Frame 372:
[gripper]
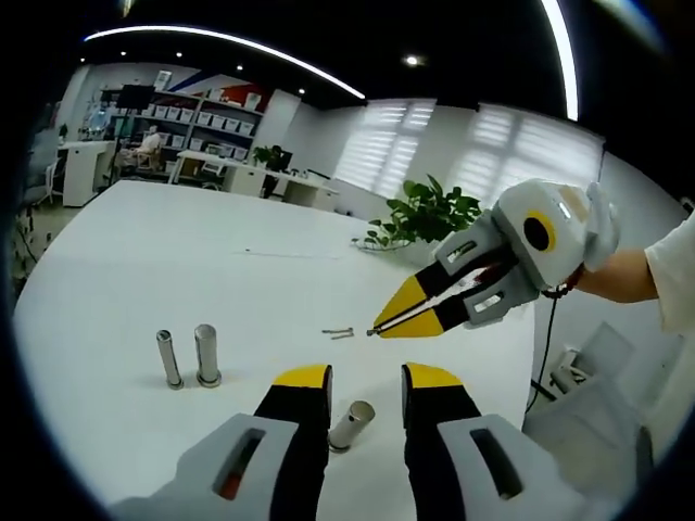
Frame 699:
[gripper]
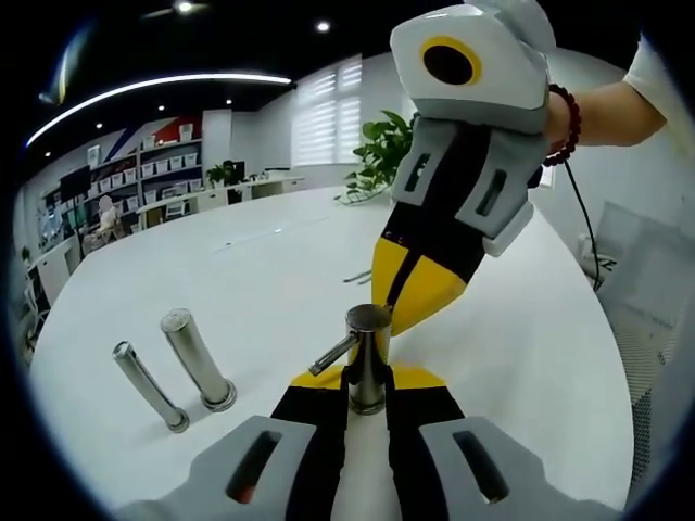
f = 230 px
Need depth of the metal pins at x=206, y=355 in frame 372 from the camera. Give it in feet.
0.5
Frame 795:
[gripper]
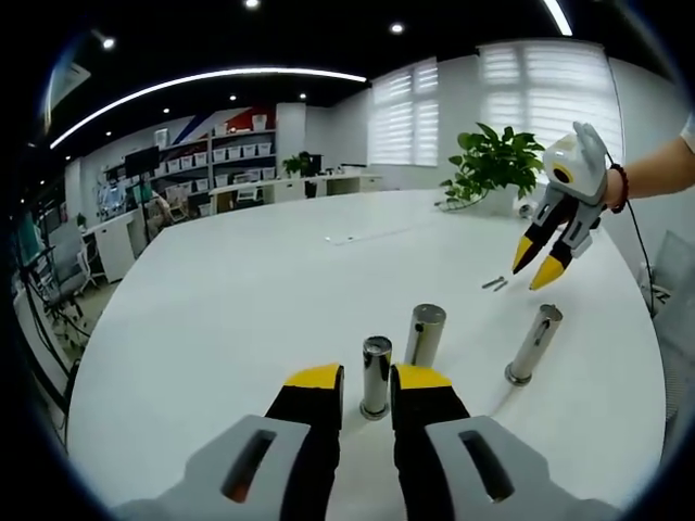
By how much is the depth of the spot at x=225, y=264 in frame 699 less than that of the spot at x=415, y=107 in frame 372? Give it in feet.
9.1
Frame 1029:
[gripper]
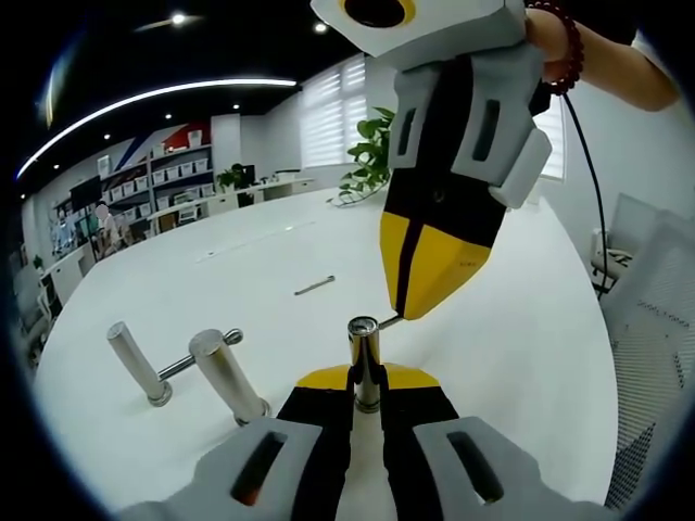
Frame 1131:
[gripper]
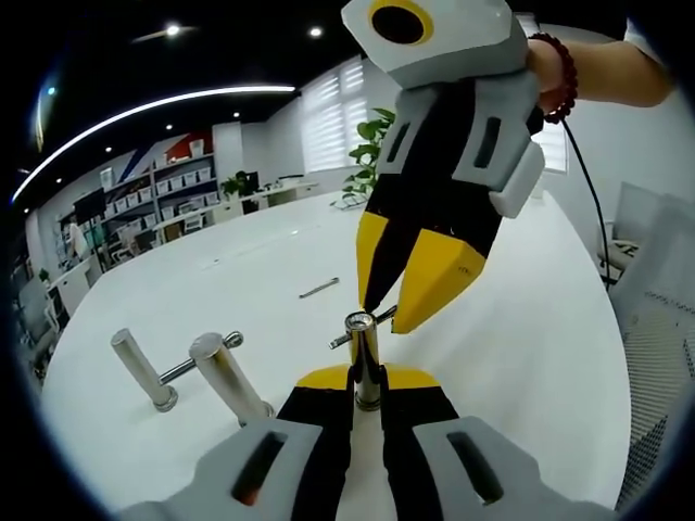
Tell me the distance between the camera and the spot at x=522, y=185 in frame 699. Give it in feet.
0.3
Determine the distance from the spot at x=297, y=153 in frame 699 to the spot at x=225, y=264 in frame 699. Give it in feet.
14.1
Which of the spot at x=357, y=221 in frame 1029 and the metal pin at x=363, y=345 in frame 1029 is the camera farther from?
spot at x=357, y=221 in frame 1029
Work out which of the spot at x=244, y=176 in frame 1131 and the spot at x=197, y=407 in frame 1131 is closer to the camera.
spot at x=197, y=407 in frame 1131
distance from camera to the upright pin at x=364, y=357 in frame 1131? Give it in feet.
0.3
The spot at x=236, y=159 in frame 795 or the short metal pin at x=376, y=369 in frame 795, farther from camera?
spot at x=236, y=159 in frame 795
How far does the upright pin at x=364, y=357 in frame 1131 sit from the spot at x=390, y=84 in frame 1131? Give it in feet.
10.7
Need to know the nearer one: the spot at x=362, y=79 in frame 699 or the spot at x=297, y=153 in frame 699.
spot at x=362, y=79 in frame 699
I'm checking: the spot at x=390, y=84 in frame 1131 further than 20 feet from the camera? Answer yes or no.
no
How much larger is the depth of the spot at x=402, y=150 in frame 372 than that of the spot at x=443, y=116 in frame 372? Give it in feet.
1.8
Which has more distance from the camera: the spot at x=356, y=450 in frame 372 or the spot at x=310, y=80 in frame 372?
spot at x=310, y=80 in frame 372
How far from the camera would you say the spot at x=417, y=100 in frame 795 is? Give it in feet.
9.3
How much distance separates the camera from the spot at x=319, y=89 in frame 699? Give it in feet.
10.1
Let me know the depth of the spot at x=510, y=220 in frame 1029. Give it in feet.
1.7
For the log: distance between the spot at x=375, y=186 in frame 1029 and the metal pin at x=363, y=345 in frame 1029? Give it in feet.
2.5
